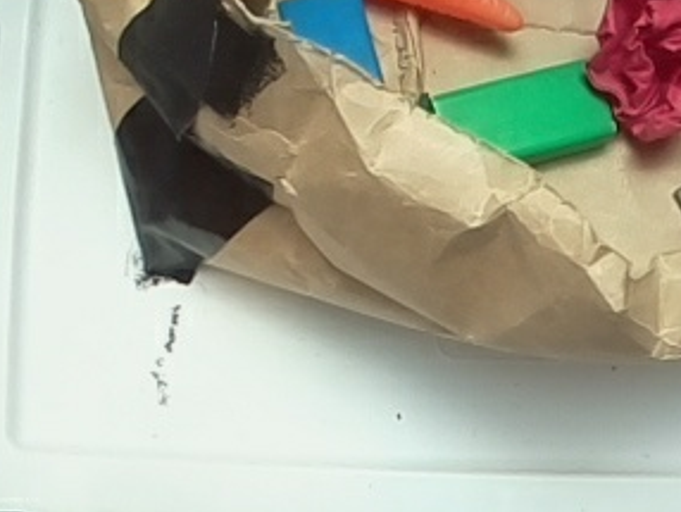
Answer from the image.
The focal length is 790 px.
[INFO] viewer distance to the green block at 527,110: 28 cm.
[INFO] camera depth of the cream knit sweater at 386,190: No cream knit sweater in this image.
